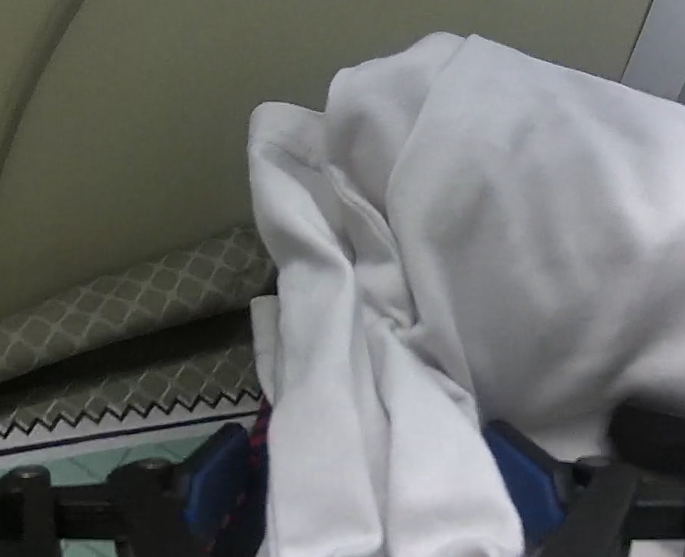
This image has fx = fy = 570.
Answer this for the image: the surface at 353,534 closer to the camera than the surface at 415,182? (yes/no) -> yes
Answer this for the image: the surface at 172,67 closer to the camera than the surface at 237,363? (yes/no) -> yes
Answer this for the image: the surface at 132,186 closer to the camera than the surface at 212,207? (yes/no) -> yes
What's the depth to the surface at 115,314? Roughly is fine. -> 8 inches
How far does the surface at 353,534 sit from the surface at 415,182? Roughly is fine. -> 3 inches
